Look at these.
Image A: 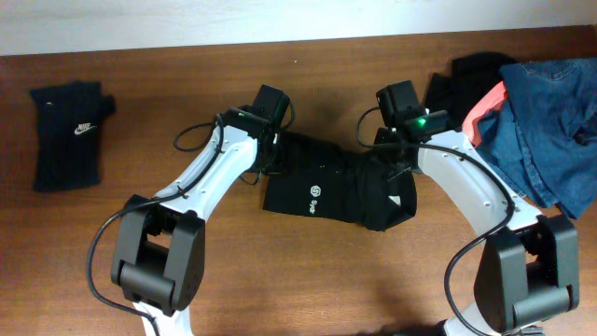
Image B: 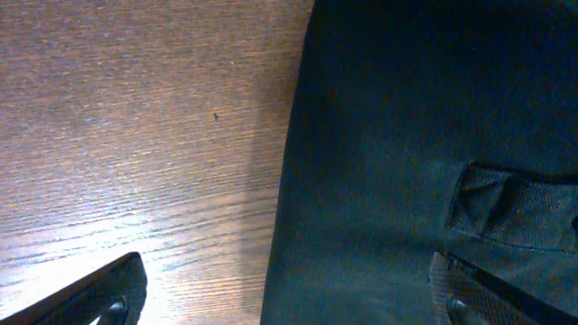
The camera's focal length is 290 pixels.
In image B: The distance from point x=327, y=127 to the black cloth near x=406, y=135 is 3.7 cm.
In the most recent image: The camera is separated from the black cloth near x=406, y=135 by 13.5 cm.
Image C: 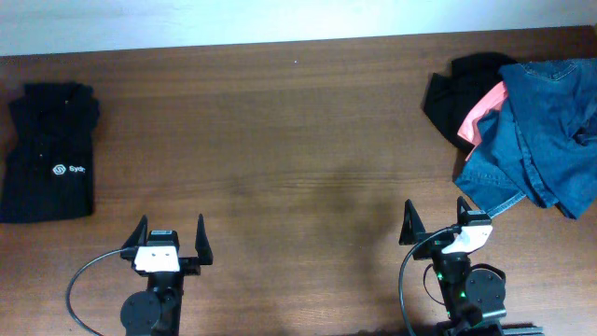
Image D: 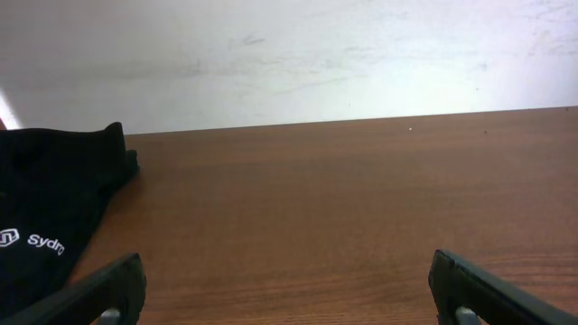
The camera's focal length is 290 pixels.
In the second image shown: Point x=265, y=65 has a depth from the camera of 13.8 cm.
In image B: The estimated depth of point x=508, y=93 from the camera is 13.3 cm.
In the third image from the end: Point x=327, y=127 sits 13.5 cm from the camera.
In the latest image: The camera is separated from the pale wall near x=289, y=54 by 56.1 cm.
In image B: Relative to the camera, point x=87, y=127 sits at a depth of 14.0 cm.
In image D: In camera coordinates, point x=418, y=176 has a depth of 43.8 cm.
